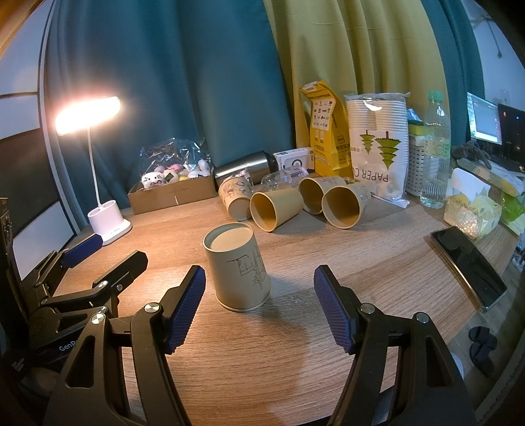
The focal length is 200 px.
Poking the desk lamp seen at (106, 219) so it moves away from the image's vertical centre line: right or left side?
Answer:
Right.
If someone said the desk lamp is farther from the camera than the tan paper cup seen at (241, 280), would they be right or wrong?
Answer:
Right.
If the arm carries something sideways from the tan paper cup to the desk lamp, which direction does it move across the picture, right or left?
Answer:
Left.
